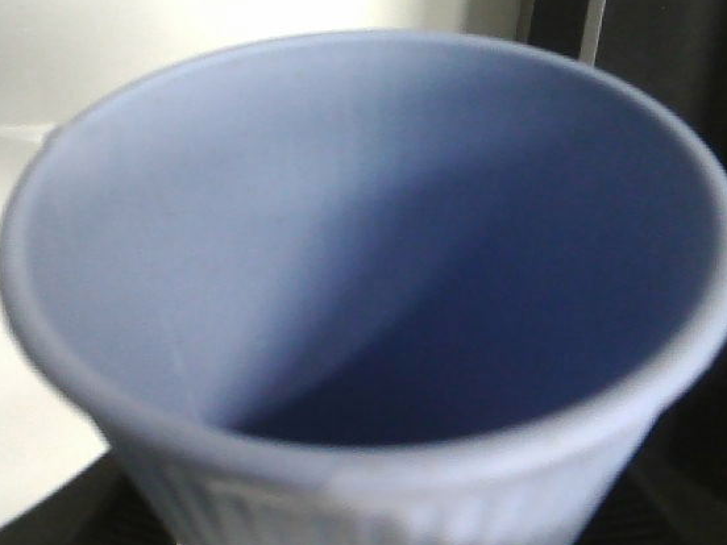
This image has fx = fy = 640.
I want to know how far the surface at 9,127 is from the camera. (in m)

0.357 metres

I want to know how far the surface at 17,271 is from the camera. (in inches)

2.7 inches

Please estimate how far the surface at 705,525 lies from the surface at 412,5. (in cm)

31.1 centimetres

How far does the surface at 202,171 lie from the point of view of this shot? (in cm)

10.9 centimetres

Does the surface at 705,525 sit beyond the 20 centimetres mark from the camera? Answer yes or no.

No

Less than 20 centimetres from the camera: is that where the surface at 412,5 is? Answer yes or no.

No

